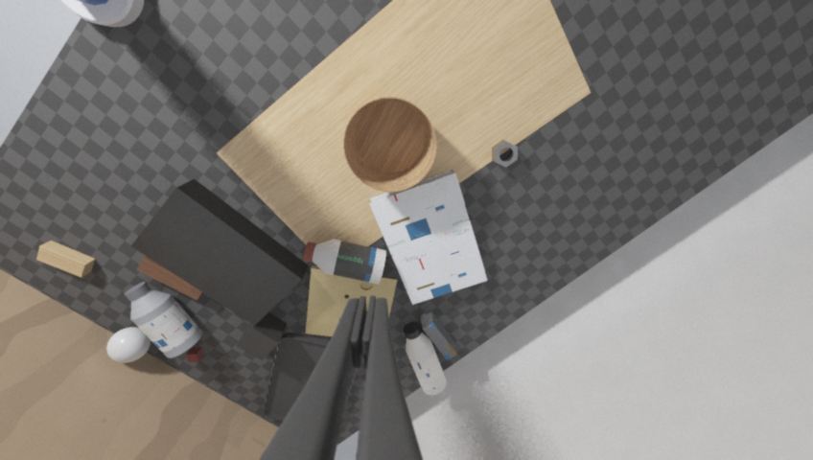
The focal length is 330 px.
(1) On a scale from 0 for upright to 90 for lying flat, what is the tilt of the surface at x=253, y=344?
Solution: ~90°.
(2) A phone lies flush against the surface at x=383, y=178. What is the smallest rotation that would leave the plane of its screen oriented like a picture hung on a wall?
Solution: ~9°.
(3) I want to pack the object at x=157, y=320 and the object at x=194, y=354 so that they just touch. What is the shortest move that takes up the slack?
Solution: ~2.6cm.
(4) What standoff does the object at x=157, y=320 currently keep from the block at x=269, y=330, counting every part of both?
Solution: ~6.7cm.
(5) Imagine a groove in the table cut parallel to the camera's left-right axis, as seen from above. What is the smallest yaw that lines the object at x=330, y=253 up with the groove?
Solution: ~15°.
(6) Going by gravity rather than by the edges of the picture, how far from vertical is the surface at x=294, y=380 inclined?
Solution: ~90°.
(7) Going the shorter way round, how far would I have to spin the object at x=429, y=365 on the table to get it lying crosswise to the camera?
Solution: ~72°.
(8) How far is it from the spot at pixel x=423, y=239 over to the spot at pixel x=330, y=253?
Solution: ~14.2cm.
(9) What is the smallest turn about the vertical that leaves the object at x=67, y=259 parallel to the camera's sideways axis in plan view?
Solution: ~32°.
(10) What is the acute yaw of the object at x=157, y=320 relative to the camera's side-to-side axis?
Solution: ~68°.
